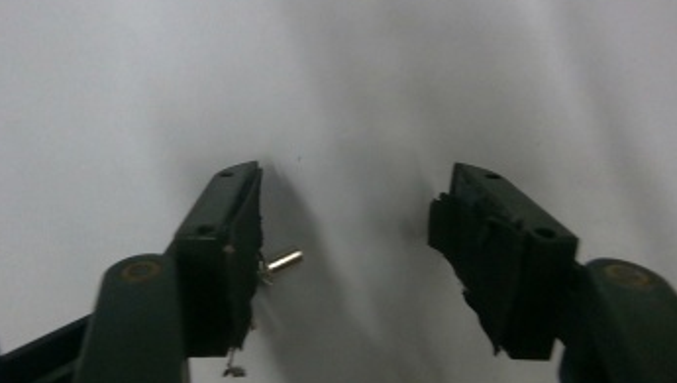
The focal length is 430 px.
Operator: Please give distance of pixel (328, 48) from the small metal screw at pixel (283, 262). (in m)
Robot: About 0.057 m, straight-line.
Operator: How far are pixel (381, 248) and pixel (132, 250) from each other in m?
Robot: Estimated: 0.065 m.
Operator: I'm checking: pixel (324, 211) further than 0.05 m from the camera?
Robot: Yes.
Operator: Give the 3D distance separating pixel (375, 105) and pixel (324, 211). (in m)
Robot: About 0.031 m, straight-line.
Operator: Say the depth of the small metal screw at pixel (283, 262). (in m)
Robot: It's about 0.112 m away.
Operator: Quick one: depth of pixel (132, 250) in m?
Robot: Pixel (132, 250) sits about 0.107 m away.
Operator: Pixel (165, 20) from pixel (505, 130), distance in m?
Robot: Estimated: 0.094 m.
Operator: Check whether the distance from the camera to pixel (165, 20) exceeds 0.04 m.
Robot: Yes.
